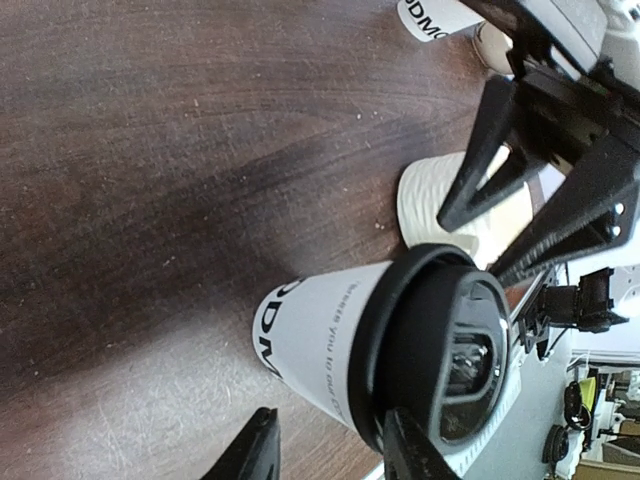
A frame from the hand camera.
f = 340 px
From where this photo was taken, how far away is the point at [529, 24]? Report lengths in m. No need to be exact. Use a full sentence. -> In this image, the depth of the point at [529, 24] is roughly 0.07 meters.
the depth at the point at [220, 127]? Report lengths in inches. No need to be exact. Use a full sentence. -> The camera sees the point at [220, 127] at a depth of 7 inches.
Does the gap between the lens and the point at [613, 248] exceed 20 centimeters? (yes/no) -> No
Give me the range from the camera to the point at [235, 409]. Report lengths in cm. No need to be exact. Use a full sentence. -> The estimated depth of the point at [235, 409] from the camera is 18 centimeters.
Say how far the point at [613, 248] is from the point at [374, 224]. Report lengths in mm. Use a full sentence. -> Between the point at [613, 248] and the point at [374, 224], the distance is 171 millimeters.
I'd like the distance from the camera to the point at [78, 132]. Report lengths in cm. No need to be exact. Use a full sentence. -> In this image, the depth of the point at [78, 132] is roughly 14 centimeters.
